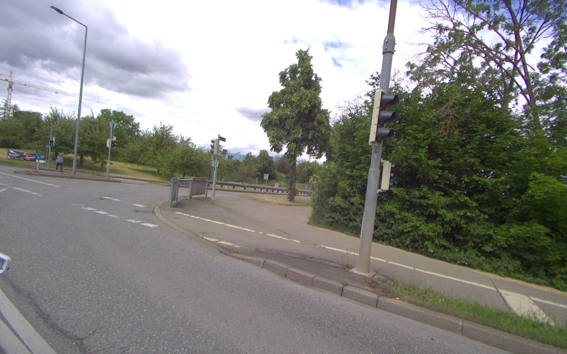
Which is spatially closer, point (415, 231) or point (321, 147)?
point (415, 231)

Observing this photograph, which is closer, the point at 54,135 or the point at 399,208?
the point at 399,208

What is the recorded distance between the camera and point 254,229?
8.96 m

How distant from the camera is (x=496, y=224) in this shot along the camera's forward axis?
867 centimetres

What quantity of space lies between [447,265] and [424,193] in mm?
2079

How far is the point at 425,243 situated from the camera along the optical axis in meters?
8.81

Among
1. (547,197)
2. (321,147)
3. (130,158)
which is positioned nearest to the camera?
(547,197)

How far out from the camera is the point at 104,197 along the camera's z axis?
39.4ft

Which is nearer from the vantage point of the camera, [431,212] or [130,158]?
[431,212]

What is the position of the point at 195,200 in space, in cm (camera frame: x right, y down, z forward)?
(-447, 75, 1469)

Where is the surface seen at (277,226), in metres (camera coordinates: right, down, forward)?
(-0.25, 1.40, 10.15)

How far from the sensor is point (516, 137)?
903cm

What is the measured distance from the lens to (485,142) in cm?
864

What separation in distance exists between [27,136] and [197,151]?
21.0 m

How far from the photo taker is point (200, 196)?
17.0 m

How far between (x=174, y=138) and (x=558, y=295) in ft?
159

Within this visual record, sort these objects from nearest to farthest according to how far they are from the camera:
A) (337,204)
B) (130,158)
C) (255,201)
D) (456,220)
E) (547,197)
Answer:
1. (547,197)
2. (456,220)
3. (337,204)
4. (255,201)
5. (130,158)

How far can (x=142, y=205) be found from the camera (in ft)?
36.0

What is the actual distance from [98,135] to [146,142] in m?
11.0

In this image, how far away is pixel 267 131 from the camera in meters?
21.2

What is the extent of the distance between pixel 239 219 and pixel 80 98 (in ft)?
58.0

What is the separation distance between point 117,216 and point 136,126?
54.2 metres

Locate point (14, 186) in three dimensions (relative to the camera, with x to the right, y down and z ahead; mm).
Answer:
(-11238, 52, 12089)
